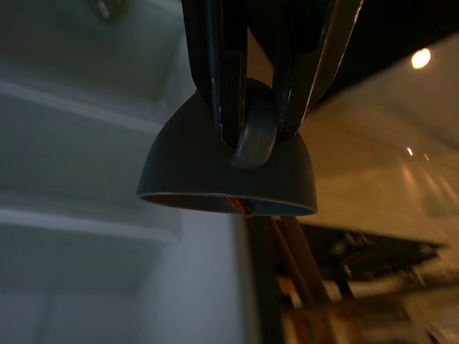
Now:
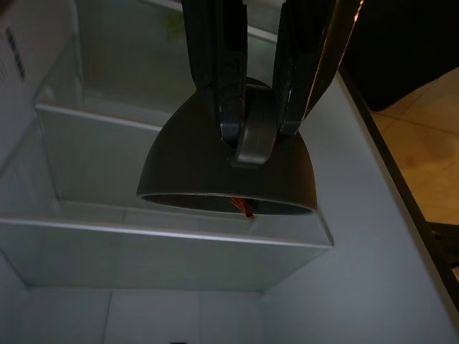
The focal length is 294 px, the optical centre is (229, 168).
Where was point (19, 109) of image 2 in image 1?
hidden
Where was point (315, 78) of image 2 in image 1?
on the gripper
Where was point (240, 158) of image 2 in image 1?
moved
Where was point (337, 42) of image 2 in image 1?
on the gripper
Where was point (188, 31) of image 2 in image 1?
on the gripper
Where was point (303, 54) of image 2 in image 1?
on the gripper
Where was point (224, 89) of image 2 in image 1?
on the gripper
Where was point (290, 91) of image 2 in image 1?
on the gripper
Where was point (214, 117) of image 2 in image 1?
on the gripper
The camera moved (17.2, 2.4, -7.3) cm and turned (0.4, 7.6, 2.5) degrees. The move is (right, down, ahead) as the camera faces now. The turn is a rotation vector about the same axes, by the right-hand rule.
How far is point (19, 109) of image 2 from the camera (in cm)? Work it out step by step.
Match in image 1: hidden, so can't triangulate
Depth ≈ 30.2 cm
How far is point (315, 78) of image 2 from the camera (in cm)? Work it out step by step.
Match in image 1: it moves with the camera, so can't triangulate
Depth ≈ 7.1 cm
